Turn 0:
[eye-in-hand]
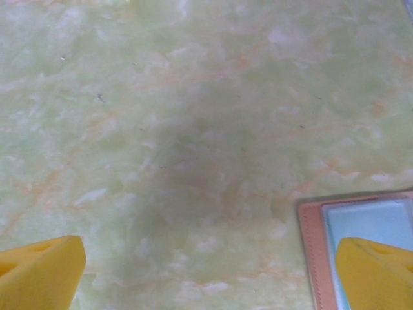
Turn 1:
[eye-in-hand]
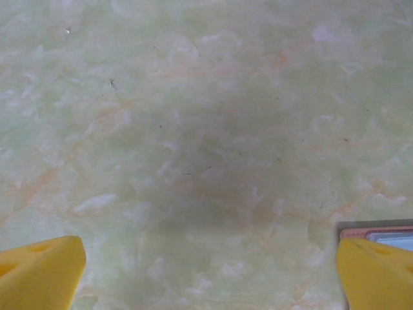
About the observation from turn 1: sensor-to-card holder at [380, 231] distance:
17.1 centimeters
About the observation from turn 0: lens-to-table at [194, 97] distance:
22.6 centimeters
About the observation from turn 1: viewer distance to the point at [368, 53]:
20.2 centimeters
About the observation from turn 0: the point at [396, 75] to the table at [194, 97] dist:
17.5 centimeters
